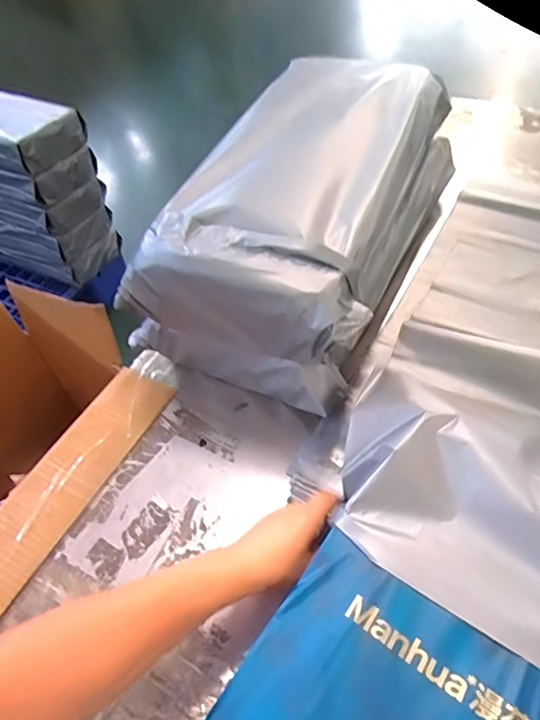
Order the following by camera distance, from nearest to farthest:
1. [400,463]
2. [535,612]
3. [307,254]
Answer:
1. [535,612]
2. [400,463]
3. [307,254]

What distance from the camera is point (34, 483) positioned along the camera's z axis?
589 mm

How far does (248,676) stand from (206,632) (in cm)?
13.1

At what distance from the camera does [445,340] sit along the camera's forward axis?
2.051 ft

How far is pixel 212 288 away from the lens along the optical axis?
0.528m

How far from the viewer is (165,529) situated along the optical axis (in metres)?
0.552

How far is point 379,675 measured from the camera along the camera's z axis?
1.186 feet

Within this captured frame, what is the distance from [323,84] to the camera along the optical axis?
2.714 feet

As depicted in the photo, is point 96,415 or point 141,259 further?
point 96,415

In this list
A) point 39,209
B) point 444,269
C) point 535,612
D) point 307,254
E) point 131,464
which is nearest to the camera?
point 535,612

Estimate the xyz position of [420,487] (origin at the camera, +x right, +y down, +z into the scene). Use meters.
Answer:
(0.132, 0.111, 0.438)

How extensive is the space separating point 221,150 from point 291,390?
1.073 ft

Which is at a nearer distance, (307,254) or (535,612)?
(535,612)

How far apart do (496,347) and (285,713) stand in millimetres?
452

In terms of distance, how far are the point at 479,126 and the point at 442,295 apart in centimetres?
58.2

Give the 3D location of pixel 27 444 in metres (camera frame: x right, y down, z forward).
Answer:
(-0.434, 0.151, 0.895)

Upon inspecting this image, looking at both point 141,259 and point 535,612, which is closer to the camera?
point 535,612

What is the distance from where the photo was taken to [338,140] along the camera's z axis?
0.623 metres

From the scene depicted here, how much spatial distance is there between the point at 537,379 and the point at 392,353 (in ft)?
0.561

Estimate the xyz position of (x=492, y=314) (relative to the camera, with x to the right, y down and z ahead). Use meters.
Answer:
(0.310, -0.063, 0.700)

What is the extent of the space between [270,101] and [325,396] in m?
0.473

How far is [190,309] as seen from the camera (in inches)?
22.36

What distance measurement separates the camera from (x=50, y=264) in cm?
167.7
